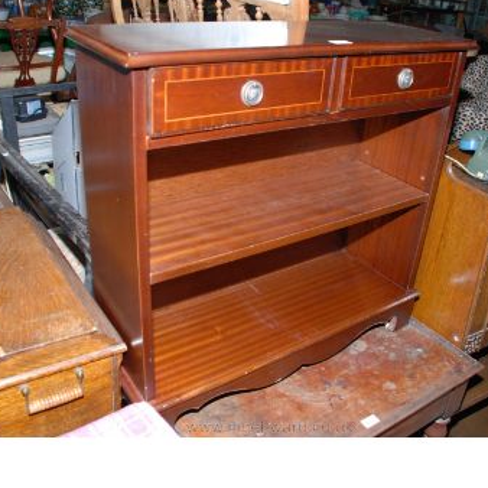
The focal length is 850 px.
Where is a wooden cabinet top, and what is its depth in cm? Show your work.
Location: (253, 41)
Endpoints: (71, 38), (475, 44)
Size in the image = sqrt((475 - 71)^2 + (44 - 38)^2) = 404 px
True size ≈ 74.1 cm
Depth = focal length * true size / size in the image = 850 * 74.1 / 404 = 155.9 cm
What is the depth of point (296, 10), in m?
1.881
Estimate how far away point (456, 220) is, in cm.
202.2
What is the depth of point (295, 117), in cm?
159.8
